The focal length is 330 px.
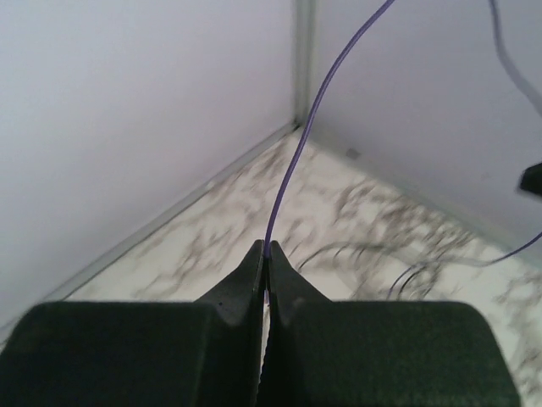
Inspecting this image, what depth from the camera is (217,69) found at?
571 mm

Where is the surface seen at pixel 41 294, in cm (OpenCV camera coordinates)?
(-37.5, 14.7, 53.6)

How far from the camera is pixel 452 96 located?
54.4cm

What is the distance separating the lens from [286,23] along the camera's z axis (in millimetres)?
631

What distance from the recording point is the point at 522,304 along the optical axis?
1.616 ft

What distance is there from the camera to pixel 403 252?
1.833ft

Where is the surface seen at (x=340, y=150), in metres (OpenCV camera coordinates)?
(0.159, -0.124, 0.764)

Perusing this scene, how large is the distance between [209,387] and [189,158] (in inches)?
24.46

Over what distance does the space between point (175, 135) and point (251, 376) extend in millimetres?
559

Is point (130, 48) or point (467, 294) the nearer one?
point (130, 48)

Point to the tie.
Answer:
(312,118)

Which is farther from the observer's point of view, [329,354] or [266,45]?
[266,45]

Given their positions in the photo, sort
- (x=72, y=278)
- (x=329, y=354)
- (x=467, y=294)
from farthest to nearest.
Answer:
(x=72, y=278), (x=467, y=294), (x=329, y=354)

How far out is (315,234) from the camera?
23.18 inches

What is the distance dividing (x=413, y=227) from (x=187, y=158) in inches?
17.06

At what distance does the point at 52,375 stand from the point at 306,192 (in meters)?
0.630

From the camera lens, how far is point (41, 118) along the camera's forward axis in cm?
40.7

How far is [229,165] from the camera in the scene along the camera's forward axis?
71.5cm
